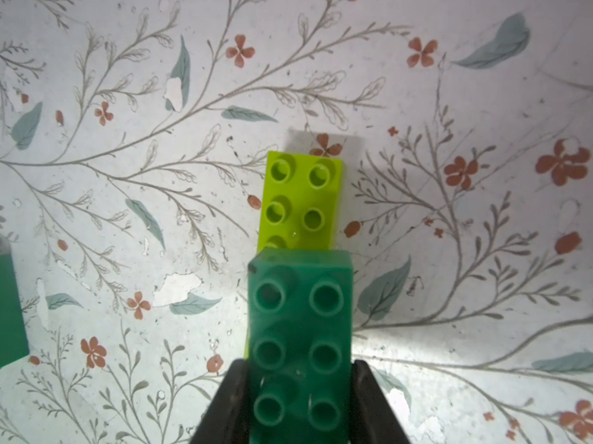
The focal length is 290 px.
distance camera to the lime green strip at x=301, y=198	121 millimetres.
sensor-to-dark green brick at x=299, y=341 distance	89 millimetres.
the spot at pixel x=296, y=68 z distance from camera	135 millimetres.
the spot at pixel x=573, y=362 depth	116 millimetres.
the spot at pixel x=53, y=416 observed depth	194 millimetres.
